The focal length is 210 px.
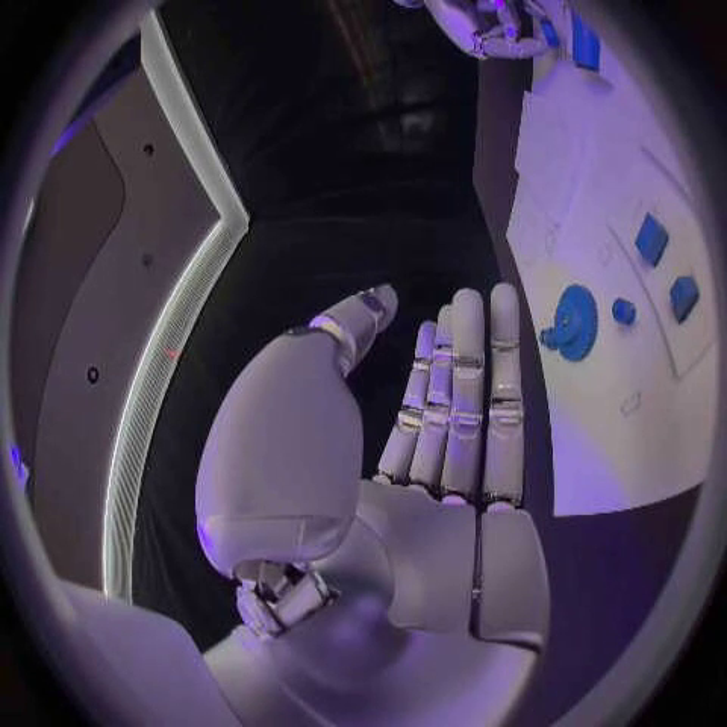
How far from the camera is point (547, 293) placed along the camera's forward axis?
0.205m

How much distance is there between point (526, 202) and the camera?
234 mm

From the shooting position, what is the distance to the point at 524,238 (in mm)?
259

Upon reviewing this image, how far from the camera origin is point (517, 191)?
261 millimetres
